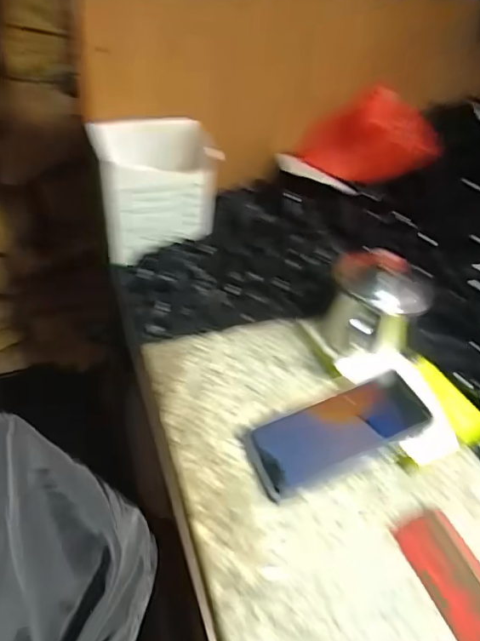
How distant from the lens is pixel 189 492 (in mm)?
383

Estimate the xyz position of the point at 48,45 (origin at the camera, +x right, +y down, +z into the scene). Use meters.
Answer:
(-0.358, -0.513, 0.873)

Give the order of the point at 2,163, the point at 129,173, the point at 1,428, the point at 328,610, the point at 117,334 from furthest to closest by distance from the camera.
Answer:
1. the point at 117,334
2. the point at 2,163
3. the point at 129,173
4. the point at 328,610
5. the point at 1,428

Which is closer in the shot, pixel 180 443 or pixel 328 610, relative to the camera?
pixel 328 610

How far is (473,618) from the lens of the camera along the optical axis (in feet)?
1.070

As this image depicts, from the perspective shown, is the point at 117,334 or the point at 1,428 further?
the point at 117,334

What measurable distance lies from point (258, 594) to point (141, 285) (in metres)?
0.339

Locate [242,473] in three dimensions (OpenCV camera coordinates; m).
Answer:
(0.002, 0.127, 0.397)

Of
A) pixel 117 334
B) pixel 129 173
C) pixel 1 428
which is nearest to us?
pixel 1 428

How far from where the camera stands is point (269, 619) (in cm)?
32.4

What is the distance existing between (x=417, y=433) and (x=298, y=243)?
0.271 m

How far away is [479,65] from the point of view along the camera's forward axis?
66.6cm

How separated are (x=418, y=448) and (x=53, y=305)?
0.987 meters

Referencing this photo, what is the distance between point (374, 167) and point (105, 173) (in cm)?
33.1

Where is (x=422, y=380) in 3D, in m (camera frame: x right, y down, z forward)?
(0.172, 0.057, 0.453)

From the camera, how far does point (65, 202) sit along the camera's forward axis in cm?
96.2

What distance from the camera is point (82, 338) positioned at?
3.997 ft

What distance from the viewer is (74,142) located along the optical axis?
2.834ft

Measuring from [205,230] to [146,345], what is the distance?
17.5 cm

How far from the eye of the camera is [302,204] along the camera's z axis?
60.9 cm

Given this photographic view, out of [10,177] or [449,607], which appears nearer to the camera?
[449,607]

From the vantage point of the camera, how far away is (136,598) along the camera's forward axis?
0.270m

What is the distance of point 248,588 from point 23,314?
1.024m
